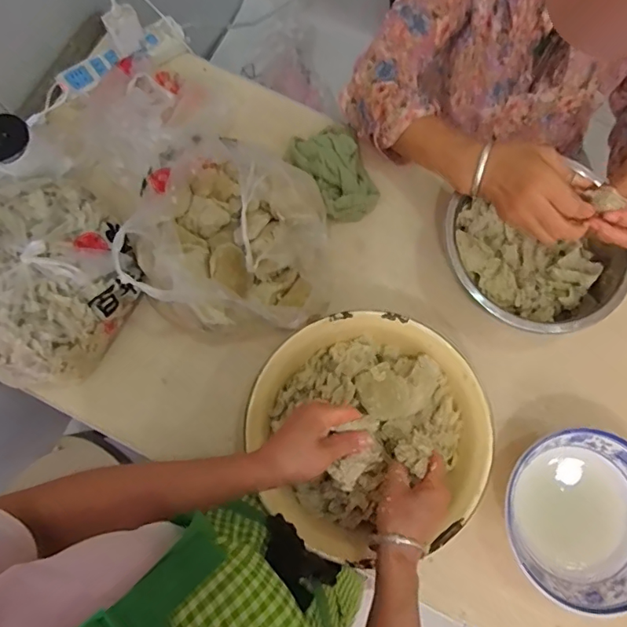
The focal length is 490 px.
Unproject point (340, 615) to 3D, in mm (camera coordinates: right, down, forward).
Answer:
(30, 337, 542)

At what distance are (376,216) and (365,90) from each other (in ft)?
0.567

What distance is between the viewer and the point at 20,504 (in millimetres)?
380

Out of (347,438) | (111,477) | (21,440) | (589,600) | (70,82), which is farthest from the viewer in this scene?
(21,440)

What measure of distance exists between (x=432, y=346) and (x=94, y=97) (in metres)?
0.568

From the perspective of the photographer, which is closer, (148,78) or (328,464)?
(328,464)

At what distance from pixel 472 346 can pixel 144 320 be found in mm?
450

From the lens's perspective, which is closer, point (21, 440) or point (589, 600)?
point (589, 600)

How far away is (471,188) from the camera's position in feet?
1.895

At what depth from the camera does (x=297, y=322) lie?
1.823 feet

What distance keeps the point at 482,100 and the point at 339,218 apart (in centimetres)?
35.1

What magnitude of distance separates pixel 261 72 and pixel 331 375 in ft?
2.413

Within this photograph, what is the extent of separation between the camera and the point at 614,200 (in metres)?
0.528

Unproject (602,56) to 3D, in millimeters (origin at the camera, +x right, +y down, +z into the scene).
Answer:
(433, -385, 728)

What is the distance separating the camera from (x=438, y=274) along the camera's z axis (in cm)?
69.6

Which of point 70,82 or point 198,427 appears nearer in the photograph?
point 198,427

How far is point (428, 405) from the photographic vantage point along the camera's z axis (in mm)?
595

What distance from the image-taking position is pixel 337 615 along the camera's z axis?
1.753 ft

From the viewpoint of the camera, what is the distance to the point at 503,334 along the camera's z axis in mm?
664

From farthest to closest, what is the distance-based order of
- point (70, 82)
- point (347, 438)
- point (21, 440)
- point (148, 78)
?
1. point (21, 440)
2. point (70, 82)
3. point (148, 78)
4. point (347, 438)

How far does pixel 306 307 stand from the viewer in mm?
573

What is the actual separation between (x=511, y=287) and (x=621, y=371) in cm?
21.2

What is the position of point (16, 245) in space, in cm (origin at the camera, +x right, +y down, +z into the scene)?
(-34.0, -7.8, 55.4)
